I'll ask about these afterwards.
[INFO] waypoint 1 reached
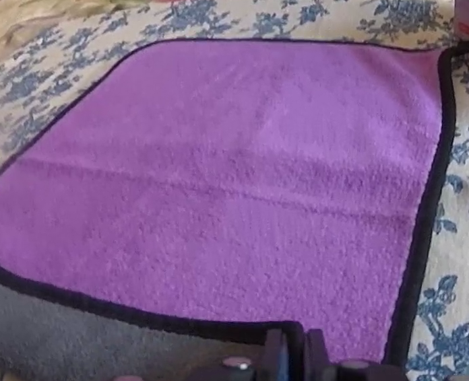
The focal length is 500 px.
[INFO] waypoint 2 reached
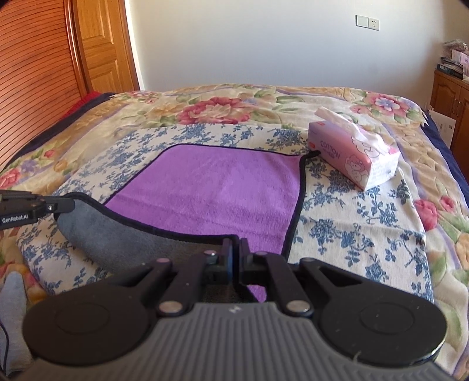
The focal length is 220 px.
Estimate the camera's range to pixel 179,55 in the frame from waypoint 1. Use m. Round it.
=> 0.42
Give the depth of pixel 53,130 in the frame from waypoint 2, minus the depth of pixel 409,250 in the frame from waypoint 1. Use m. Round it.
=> 0.41
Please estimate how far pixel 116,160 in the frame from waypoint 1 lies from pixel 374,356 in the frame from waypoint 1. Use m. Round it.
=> 0.20
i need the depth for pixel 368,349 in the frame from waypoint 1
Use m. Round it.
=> 0.18
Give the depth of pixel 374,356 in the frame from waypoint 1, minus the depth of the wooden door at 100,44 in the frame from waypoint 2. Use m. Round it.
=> -0.98
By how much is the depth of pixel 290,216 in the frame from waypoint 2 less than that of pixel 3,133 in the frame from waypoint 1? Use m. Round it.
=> 0.14
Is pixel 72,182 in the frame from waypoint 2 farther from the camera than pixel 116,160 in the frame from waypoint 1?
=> yes
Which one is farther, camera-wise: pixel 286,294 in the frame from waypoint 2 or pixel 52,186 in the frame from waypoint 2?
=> pixel 52,186 in the frame from waypoint 2
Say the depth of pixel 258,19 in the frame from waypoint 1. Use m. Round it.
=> 0.46
